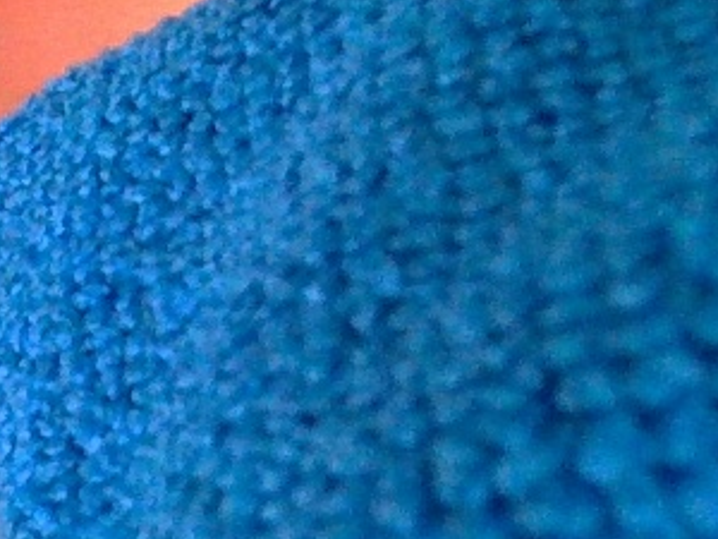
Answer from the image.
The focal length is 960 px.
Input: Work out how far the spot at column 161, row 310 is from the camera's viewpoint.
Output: Approximately 7.5 centimeters
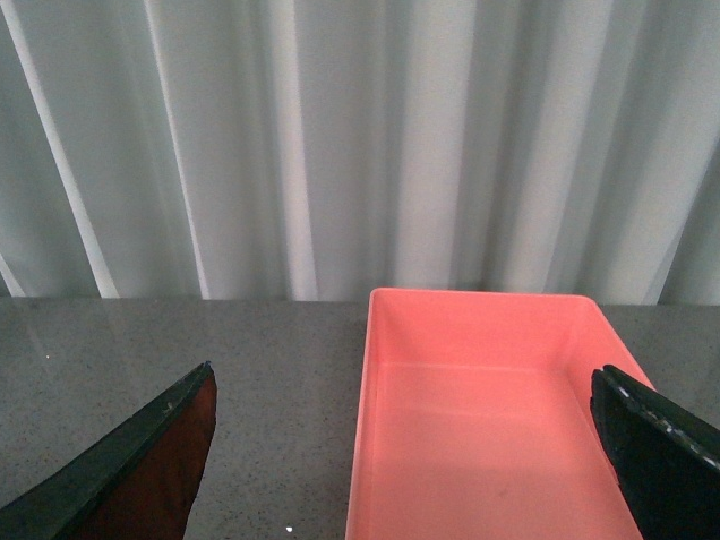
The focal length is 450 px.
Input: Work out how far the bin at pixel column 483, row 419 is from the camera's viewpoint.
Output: Approximately 47.1 centimeters
